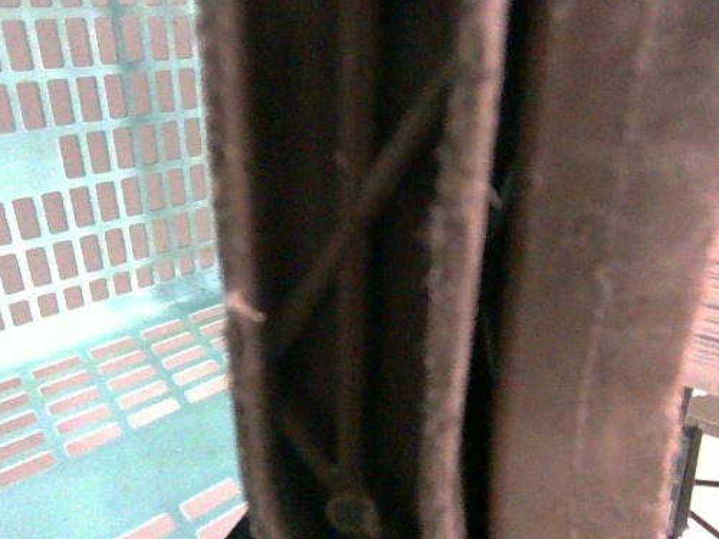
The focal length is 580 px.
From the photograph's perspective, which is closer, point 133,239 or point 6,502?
point 6,502

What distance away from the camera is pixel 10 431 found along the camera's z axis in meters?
0.257

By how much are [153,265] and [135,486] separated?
131 millimetres

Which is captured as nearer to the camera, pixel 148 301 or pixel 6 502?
pixel 6 502

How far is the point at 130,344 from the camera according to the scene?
12.25 inches

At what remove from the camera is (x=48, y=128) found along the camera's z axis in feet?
0.877

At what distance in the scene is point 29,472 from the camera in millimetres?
239

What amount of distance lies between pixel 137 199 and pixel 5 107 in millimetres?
75

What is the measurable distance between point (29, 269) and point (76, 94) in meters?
0.091

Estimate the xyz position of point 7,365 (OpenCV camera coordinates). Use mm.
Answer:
(-182, 50, 290)

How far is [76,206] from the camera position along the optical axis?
11.33 inches

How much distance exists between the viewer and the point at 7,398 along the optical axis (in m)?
0.274

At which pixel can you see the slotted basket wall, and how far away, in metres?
(30, 200), 0.274 metres

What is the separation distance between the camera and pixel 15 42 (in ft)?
0.812

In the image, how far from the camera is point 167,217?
31.9 centimetres

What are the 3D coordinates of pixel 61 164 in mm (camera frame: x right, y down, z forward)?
(-147, -52, 276)

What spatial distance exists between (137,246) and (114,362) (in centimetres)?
6.4
